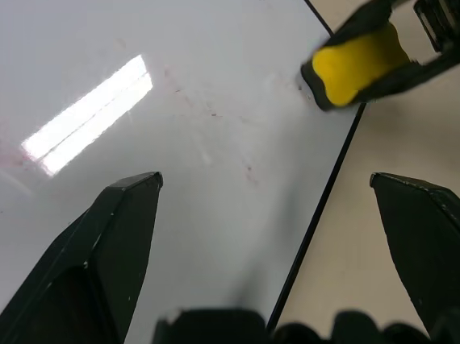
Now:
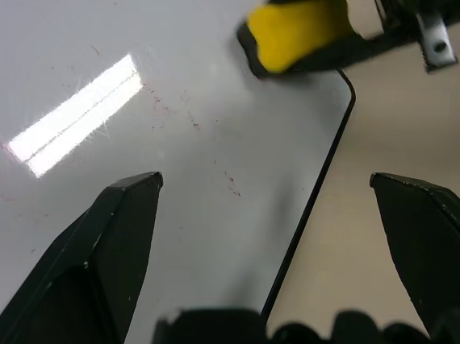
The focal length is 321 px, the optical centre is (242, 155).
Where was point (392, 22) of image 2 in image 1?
moved
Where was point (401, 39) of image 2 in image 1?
moved
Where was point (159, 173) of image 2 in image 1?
on the gripper
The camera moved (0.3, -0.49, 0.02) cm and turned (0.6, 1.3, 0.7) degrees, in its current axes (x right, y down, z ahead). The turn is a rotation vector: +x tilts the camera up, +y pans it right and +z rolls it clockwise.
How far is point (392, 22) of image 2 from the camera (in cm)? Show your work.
In image 1: it moved, so can't triangulate
Depth ≈ 16.5 cm
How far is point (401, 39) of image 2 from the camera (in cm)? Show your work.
In image 1: it moved, so can't triangulate
Depth ≈ 16.4 cm
